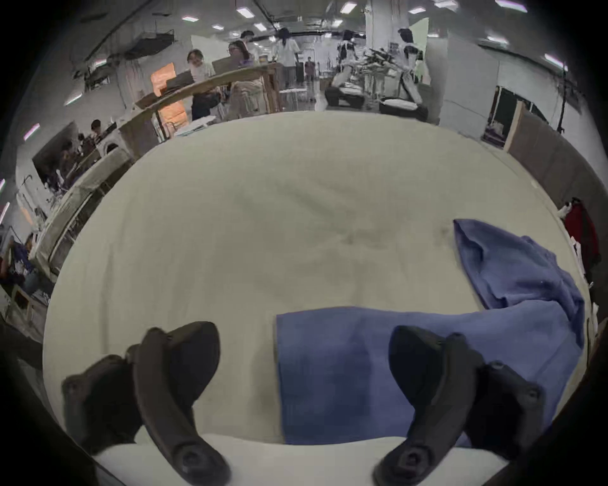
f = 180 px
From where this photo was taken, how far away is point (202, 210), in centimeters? 23 centimeters
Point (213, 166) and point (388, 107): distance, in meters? 2.67 meters
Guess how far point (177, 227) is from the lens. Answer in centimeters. 22 centimeters
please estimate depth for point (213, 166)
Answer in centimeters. 32 centimeters
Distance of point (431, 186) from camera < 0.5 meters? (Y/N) Y
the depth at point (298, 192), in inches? 9 inches
